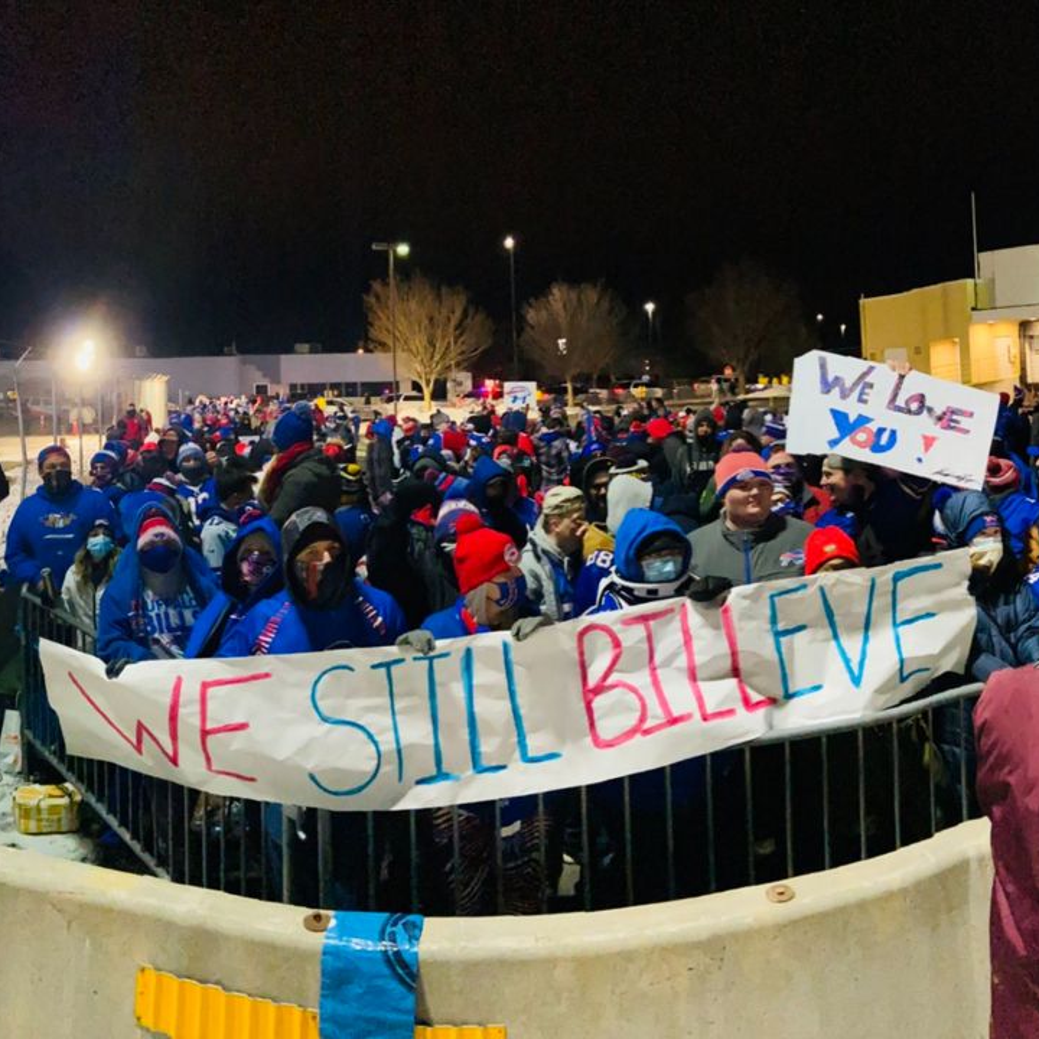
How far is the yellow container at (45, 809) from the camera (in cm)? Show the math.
Opposite edges: (12, 807), (79, 807)
Real span ≈ 35.4 cm
Apparent span = 79 - 12 = 67 px
Focal length ≈ 1220 px
Distance = focal length * real span / apparent span = 1220 * 35.4 / 67 = 644.6 cm
